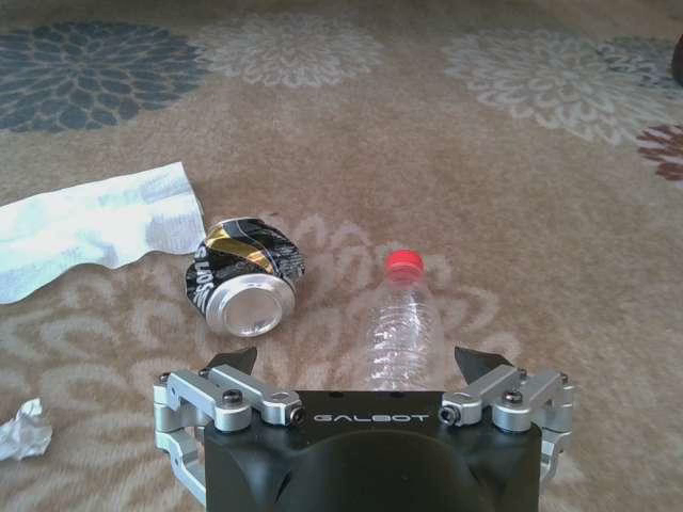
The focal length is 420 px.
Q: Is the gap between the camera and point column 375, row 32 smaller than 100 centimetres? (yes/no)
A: Yes
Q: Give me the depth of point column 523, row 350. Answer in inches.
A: 13.7
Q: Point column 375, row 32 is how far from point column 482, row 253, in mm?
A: 589
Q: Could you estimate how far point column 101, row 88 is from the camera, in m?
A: 0.595
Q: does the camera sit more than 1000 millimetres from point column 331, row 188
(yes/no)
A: No
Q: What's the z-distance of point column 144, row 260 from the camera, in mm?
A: 381
